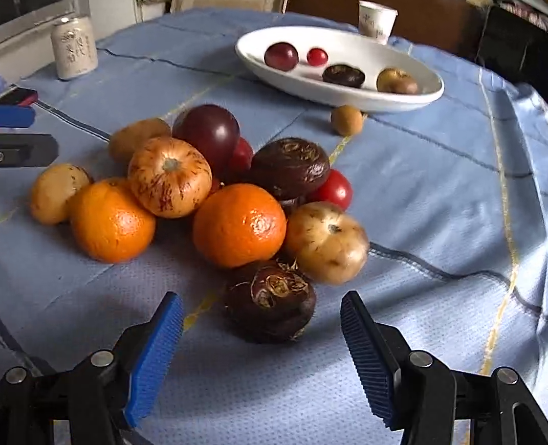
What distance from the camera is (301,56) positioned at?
39.3 cm

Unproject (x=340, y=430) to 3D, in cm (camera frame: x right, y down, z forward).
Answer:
(2.8, 8.5, 10.7)

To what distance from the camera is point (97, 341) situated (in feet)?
0.386

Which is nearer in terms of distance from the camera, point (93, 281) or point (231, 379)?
point (231, 379)

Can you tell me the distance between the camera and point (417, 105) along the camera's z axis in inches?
10.84

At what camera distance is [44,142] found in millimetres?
138

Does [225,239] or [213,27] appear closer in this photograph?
[225,239]

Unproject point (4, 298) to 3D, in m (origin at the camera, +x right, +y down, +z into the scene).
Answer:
(-0.142, 0.042, 0.118)

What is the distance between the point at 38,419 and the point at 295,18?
0.776 metres

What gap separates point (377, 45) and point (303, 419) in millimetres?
483

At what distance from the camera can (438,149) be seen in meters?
0.273

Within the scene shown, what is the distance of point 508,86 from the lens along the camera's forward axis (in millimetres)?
485

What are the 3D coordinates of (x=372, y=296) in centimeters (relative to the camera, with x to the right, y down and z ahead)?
(5.3, 4.0, 16.0)

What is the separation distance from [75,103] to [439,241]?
1.275 feet

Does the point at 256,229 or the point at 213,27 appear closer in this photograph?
the point at 256,229

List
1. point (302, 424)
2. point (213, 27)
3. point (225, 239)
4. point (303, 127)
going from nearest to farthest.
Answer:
point (302, 424)
point (225, 239)
point (303, 127)
point (213, 27)

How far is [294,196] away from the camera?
16.8cm

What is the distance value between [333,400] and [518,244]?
18.6 centimetres

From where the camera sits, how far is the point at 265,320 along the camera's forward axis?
127mm

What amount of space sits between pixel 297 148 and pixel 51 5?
153.9 centimetres

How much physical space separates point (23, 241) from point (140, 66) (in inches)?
12.41

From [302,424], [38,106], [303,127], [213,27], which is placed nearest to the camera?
[302,424]

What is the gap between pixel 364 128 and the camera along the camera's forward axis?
0.923ft
